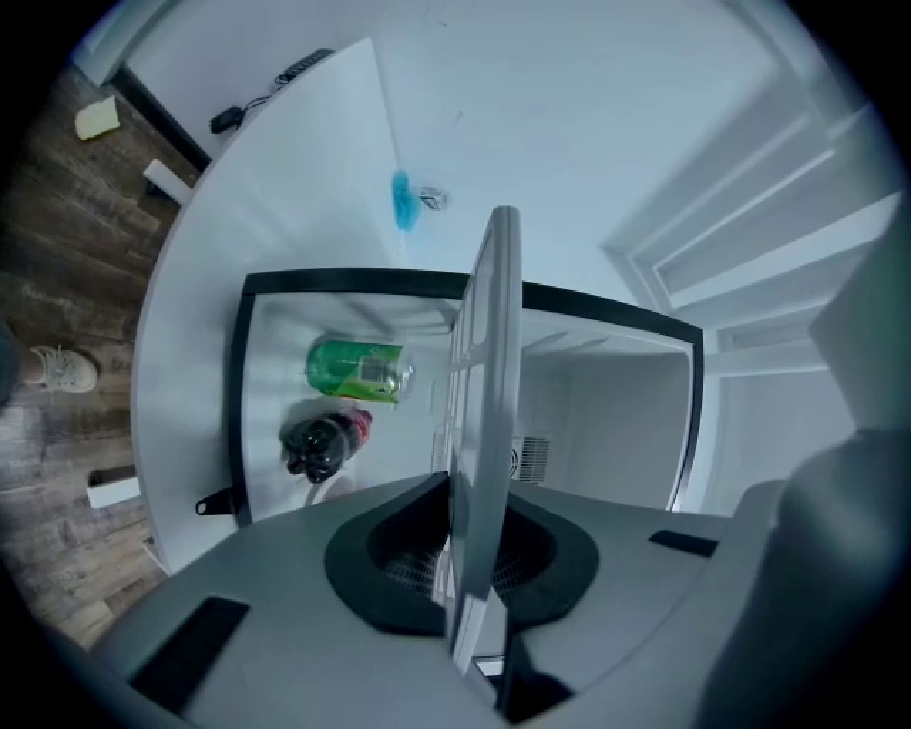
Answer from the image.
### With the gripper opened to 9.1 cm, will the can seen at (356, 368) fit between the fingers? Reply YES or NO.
YES

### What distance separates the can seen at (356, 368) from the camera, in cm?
approx. 21 cm

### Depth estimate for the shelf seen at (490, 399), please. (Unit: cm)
approx. 6 cm

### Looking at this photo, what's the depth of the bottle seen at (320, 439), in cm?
approx. 18 cm

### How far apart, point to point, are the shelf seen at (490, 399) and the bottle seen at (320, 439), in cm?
approx. 19 cm

